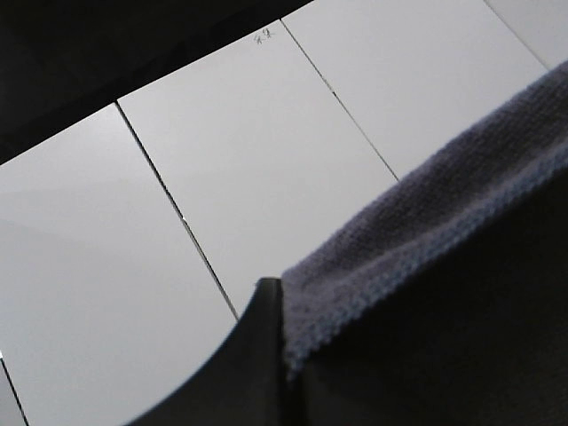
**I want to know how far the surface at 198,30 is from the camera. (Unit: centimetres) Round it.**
272 cm

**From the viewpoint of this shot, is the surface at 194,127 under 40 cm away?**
No

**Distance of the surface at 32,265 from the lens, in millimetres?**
802 mm

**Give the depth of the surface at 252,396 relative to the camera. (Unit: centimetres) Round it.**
7 cm

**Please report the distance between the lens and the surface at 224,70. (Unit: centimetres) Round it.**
92 cm

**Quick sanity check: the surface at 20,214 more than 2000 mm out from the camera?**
No

